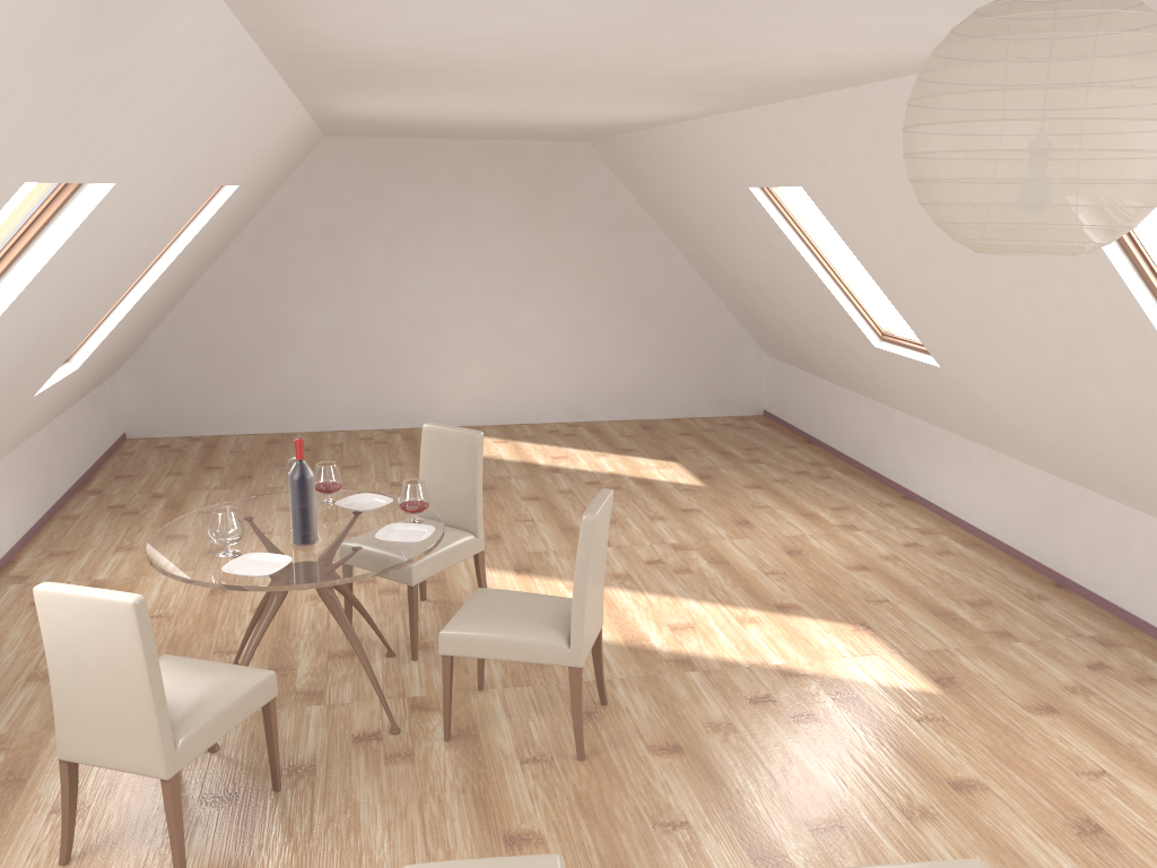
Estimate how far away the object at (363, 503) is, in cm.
455.8
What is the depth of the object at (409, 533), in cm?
415.8
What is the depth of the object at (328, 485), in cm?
459.0
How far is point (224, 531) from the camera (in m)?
3.860
